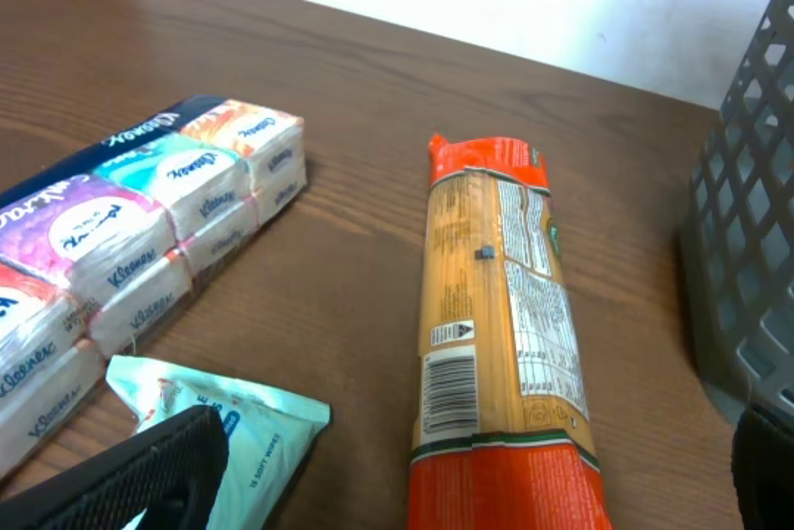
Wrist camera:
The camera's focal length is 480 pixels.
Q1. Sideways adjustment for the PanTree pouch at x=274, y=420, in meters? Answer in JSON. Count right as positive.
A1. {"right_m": -0.071}

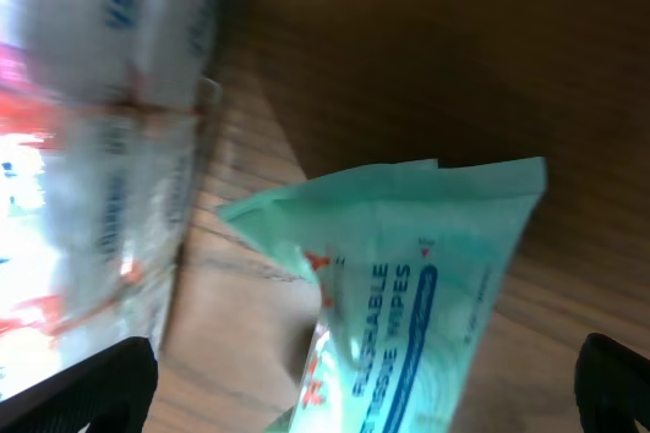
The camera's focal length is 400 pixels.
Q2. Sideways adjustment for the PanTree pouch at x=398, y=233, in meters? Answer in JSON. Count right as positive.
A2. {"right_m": 0.014}

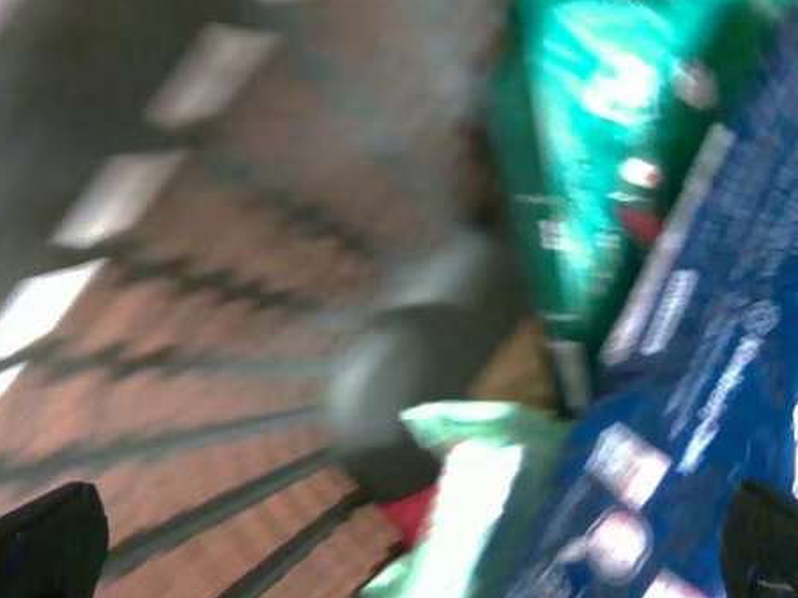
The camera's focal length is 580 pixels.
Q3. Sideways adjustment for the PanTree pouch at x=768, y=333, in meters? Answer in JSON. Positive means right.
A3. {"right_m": 0.121}

